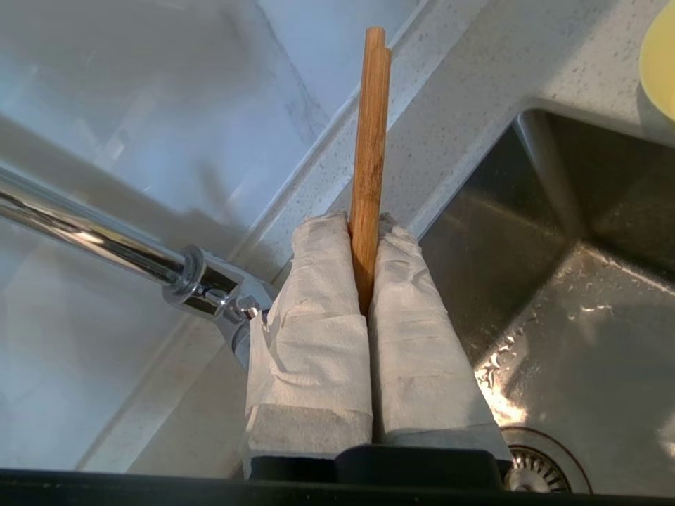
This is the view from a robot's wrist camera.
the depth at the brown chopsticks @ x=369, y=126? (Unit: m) 0.121 m
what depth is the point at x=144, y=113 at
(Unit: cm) 30.5 cm
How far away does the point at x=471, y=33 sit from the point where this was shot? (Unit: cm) 40.1 cm
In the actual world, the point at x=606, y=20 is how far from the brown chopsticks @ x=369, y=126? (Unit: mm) 308 mm
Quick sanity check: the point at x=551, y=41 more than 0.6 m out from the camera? nope
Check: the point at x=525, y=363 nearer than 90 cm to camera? yep
